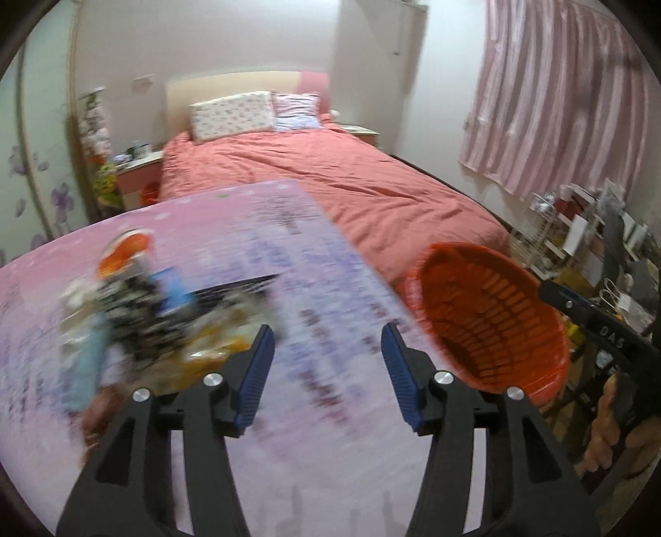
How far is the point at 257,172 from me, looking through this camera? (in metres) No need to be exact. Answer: Maybe 1.14 metres.
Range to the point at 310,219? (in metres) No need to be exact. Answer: Maybe 0.35 metres.
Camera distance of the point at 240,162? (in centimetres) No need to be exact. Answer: The depth is 124 centimetres.
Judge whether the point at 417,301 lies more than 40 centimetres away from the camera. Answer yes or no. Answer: No
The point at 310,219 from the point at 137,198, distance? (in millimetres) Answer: Straight line: 1883 millimetres.
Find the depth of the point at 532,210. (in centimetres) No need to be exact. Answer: Depth: 162 centimetres.
